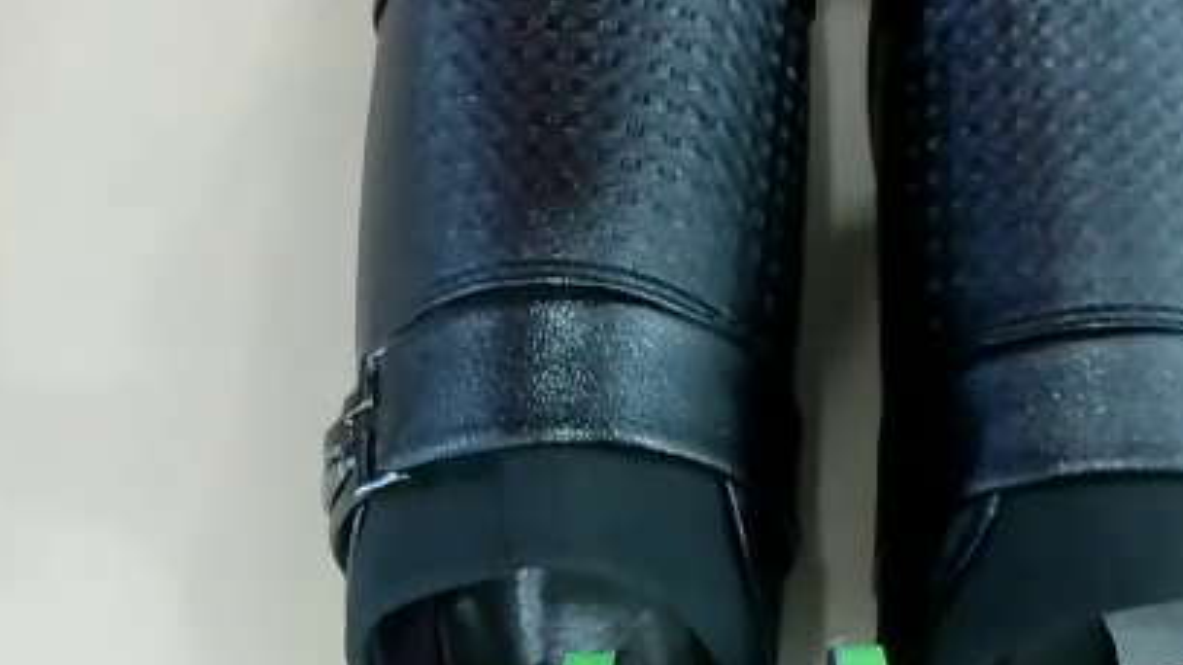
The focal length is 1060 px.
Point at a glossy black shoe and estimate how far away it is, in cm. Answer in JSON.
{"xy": [560, 450], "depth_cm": 14.0}
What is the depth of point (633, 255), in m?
0.150
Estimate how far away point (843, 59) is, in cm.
21.0
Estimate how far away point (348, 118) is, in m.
0.217
